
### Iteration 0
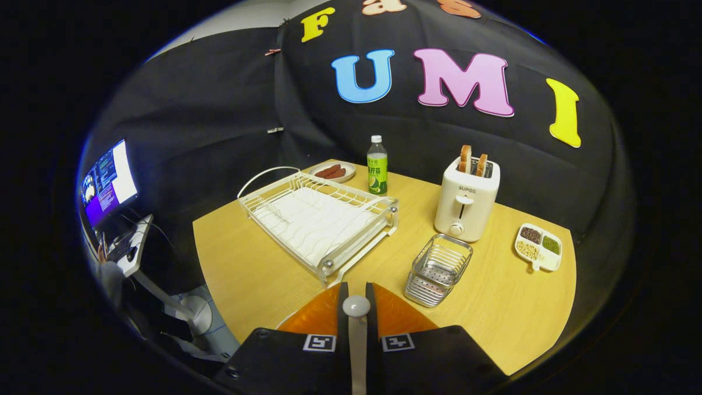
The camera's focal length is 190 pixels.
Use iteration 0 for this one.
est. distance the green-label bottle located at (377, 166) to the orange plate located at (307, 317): 48.8 centimeters
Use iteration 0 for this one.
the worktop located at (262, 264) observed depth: 37.3 centimeters

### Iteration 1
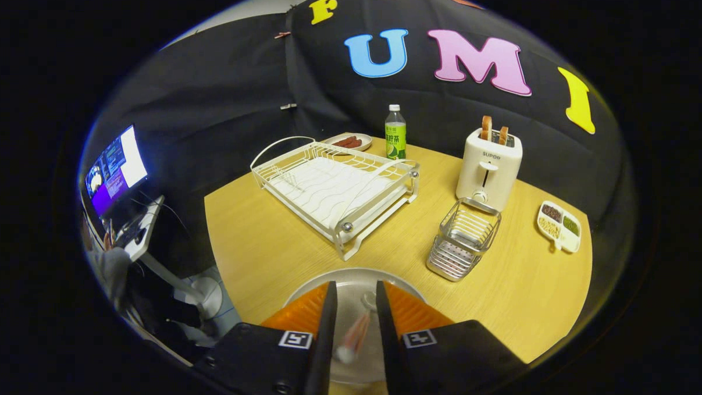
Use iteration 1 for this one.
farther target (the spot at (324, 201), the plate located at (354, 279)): the spot at (324, 201)
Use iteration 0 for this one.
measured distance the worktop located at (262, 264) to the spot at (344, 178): 44.4 centimeters
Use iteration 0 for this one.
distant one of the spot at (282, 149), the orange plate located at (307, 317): the spot at (282, 149)
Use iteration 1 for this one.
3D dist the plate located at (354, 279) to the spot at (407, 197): 25.3 centimeters
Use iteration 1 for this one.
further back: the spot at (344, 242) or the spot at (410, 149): the spot at (410, 149)
